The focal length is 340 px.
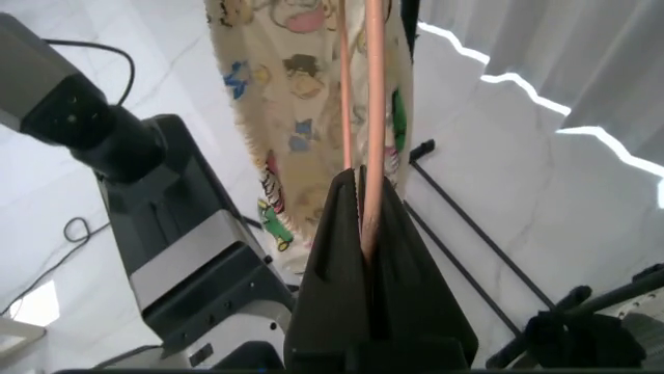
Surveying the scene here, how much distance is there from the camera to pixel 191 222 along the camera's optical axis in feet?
1.34

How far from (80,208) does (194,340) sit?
138.1 cm

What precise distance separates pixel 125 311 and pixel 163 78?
117.7 centimetres

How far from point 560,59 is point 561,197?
52.2cm

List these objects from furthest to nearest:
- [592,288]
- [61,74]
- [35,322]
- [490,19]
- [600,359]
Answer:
[490,19], [35,322], [592,288], [600,359], [61,74]

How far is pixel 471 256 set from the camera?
111.5 cm

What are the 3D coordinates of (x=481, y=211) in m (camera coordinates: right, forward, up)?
(0.542, 1.192, -0.085)

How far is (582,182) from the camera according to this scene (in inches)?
47.15

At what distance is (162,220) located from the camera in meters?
0.42

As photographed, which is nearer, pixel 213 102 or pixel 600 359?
pixel 600 359

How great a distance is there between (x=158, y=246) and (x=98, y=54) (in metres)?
2.08

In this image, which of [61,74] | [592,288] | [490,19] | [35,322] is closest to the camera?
[61,74]

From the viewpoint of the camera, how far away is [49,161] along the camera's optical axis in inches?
62.38

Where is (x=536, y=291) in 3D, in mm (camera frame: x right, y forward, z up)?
(635, 1019, -318)

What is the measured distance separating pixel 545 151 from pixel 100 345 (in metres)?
1.74

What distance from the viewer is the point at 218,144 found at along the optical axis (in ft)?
4.84

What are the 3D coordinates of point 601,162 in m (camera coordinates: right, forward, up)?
(1.001, 1.223, 0.092)

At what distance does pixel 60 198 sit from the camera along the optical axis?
4.778 ft

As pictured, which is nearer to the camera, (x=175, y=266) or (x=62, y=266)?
(x=175, y=266)

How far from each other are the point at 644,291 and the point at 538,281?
0.48 meters

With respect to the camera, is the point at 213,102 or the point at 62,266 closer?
the point at 62,266

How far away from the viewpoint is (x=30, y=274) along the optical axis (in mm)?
1296

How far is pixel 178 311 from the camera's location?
383mm
